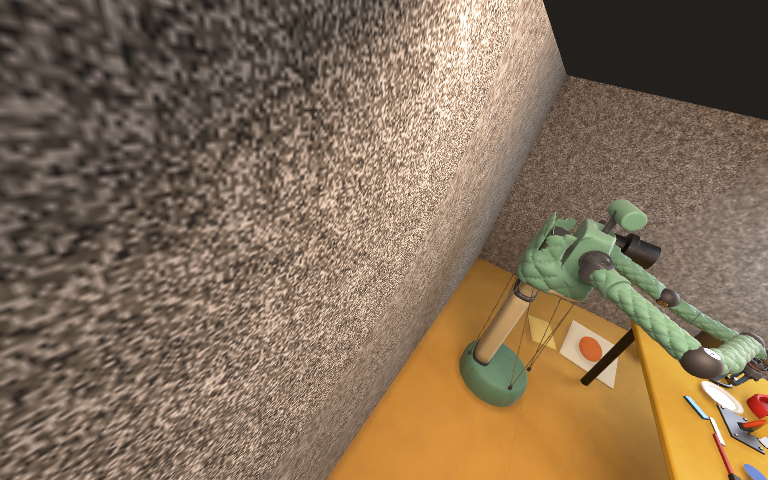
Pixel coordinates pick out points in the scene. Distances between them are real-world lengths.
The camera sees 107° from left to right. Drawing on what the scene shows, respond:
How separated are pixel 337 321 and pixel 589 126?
3510 mm

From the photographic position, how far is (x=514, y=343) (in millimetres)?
2892

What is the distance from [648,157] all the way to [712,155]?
0.439 metres

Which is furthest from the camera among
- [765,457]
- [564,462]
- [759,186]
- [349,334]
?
[759,186]

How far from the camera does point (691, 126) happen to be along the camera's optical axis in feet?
8.609

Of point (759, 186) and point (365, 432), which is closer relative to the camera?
point (365, 432)

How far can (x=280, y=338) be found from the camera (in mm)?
510

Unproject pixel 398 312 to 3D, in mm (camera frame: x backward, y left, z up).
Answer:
(-1254, -63, -316)

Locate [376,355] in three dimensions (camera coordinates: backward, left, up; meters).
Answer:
(-1.273, 0.033, -0.511)

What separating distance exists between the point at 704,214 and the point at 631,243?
704 millimetres

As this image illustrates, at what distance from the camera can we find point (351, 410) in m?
1.360

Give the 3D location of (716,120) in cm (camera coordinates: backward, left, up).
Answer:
(-253.3, -293.0, 105.3)

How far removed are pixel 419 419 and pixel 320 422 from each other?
134.1 cm

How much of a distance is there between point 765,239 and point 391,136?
160.22 inches

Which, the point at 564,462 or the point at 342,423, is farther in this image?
the point at 564,462

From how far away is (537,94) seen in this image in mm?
1815

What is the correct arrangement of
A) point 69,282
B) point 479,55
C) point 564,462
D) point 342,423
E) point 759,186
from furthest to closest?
point 759,186
point 564,462
point 342,423
point 479,55
point 69,282

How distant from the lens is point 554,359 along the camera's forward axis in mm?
2824

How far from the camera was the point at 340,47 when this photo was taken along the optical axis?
32.9 cm

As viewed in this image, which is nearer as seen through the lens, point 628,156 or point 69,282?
point 69,282

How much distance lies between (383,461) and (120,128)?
217.1cm

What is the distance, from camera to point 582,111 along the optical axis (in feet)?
9.810

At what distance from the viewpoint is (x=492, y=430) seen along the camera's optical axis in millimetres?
2108
